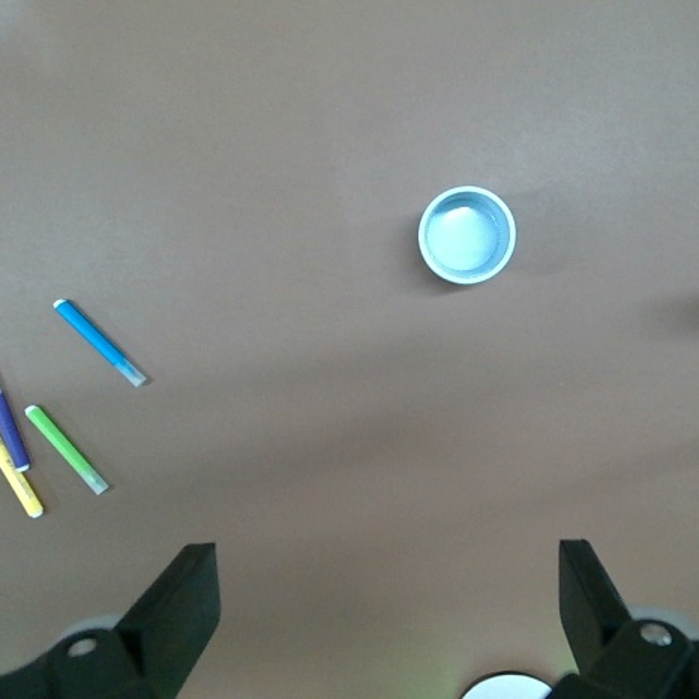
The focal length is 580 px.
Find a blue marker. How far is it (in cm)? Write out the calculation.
Pixel: (69, 312)
Edges: (57, 300), (141, 384)
Size in the image = √((141 - 57)² + (384 - 300)²) = 119 px
Physical size ≈ 13.2 cm
Depth = focal length · physical size / size in the image = 580 · 13.2 / 119 = 64.3 cm
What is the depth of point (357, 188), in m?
0.63
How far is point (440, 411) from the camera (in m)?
0.67
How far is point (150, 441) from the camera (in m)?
0.69
